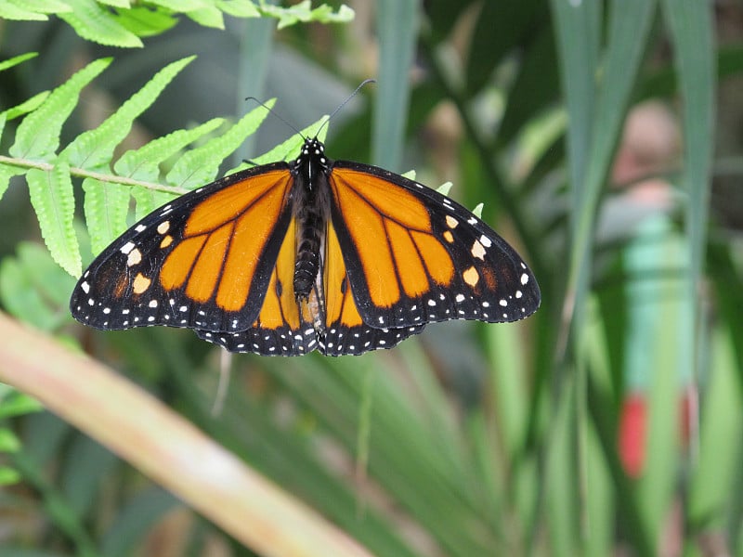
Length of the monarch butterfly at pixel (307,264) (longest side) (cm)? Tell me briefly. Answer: The real-world length of the monarch butterfly at pixel (307,264) comes to approximately 8.7cm.
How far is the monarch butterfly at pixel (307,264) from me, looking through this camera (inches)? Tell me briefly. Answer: The monarch butterfly at pixel (307,264) appears at a camera distance of 10.1in.
